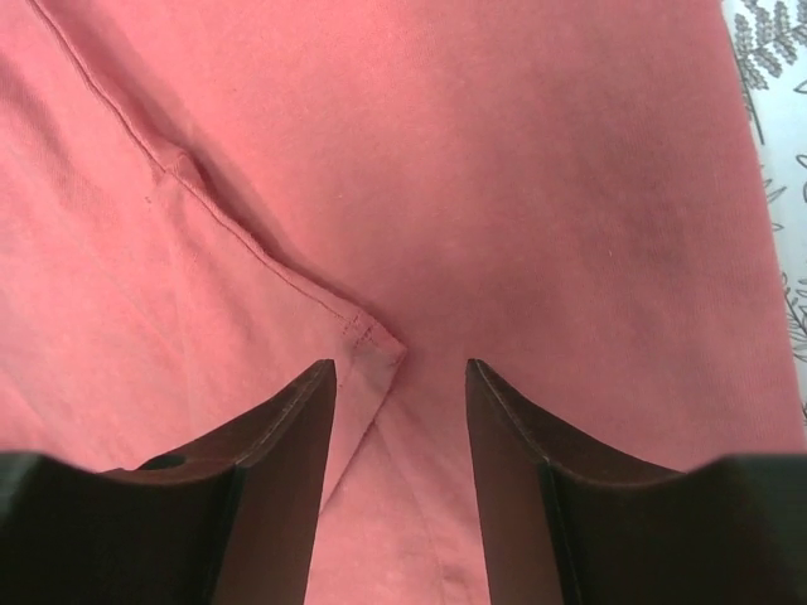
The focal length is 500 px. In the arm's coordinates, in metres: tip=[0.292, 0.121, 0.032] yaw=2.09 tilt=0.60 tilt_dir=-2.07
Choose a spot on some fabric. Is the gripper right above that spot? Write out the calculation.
Fabric: pixel (254, 189)
Going straight down, the gripper lands at: (419, 345)
Gap right in the picture ≈ -0.057 m
Gap up in the picture ≈ 0.050 m
Picture right, in the arm's axes = (cos(yaw), sin(yaw)) = (cos(2.09), sin(2.09)) = (-0.496, 0.868)
Picture up, in the arm's axes = (-sin(yaw), cos(yaw)) = (-0.868, -0.496)
Move = gap right × picture right + gap up × picture up = -0.057 × (-0.496, 0.868) + 0.050 × (-0.868, -0.496) = (-0.015, -0.074) m
New position = tip + move = (0.292, 0.121) + (-0.015, -0.074) = (0.277, 0.047) m
Distance to move = √((-0.015)² + (-0.074)²) = 0.076 m
Lined up (within 0.02 m)? 0.076 ≥ 0.02, so no
